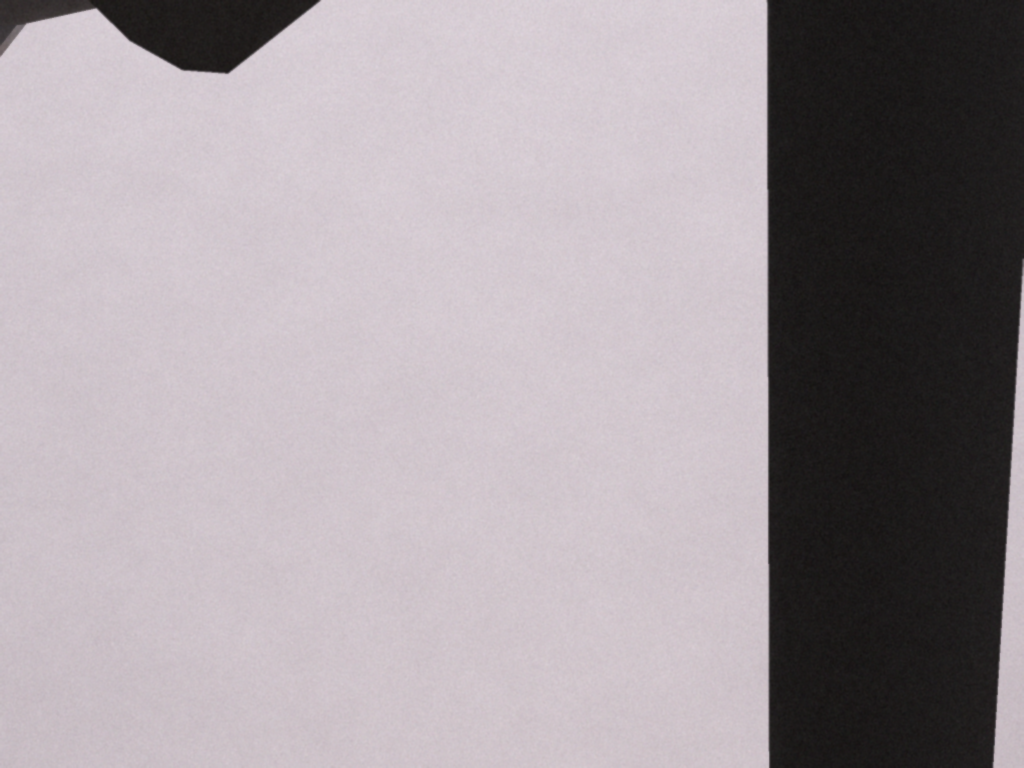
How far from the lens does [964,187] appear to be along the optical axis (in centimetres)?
89.7

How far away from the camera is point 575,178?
8.398 feet

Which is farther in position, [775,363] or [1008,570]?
[1008,570]

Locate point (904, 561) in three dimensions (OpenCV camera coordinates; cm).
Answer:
(9.4, 4.3, 98.1)

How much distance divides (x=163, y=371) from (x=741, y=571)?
15.05 inches

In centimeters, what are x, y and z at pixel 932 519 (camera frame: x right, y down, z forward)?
(10.0, 3.2, 97.1)

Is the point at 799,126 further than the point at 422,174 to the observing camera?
No

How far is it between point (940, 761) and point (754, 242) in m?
1.49

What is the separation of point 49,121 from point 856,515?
170.0 centimetres

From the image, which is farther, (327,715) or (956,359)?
(327,715)

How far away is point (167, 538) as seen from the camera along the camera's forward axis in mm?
2362

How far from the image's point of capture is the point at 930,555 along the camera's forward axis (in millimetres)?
980

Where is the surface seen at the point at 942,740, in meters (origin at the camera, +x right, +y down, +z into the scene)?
(0.109, 0.090, 1.034)

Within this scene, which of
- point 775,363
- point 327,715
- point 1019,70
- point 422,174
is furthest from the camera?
point 422,174

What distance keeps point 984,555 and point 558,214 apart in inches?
61.15

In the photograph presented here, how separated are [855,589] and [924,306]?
98 mm

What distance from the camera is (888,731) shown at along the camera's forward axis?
102.7 cm

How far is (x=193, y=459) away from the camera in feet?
7.89

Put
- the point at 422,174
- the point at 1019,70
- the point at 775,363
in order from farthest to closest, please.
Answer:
the point at 422,174 > the point at 775,363 > the point at 1019,70

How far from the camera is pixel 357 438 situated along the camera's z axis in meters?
2.41

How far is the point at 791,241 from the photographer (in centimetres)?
92.3

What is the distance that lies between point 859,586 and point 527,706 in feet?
4.21

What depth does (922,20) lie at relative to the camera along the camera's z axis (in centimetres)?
85.9
